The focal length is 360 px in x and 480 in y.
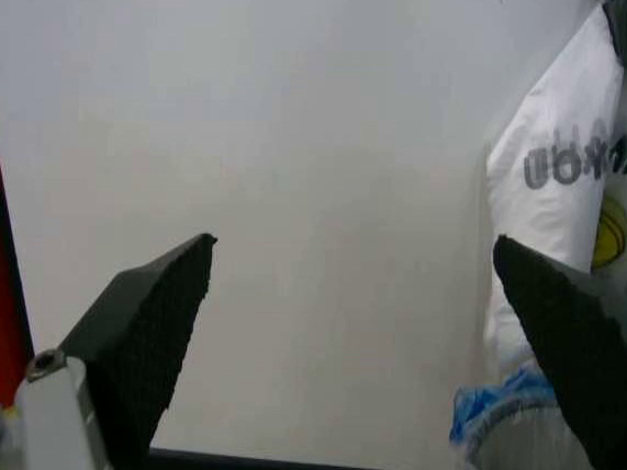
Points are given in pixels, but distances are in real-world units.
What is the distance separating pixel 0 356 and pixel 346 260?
21.28 inches

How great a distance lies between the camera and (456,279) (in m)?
0.469

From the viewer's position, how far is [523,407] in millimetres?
336

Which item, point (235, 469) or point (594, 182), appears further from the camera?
point (235, 469)

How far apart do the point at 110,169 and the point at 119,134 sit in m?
0.039

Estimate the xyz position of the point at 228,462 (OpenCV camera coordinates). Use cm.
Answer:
(-13.1, 26.5, 54.7)

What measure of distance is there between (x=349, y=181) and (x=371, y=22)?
0.144 metres

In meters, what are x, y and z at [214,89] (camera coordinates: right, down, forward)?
(-0.124, -0.137, 0.454)

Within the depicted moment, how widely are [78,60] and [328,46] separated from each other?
1.054 ft

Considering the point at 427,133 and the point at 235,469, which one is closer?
the point at 427,133

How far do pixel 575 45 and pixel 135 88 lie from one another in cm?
52.6

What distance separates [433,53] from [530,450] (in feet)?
1.126

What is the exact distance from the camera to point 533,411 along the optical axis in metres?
0.340

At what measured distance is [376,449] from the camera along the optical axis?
526 millimetres

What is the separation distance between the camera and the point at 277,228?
0.479 m

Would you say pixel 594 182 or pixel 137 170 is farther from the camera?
pixel 137 170

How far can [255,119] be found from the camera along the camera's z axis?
17.94 inches

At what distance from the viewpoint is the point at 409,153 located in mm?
445

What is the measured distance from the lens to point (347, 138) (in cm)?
44.9

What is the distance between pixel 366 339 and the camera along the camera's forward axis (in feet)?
1.627

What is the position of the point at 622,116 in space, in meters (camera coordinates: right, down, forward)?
(0.351, -0.101, 0.394)
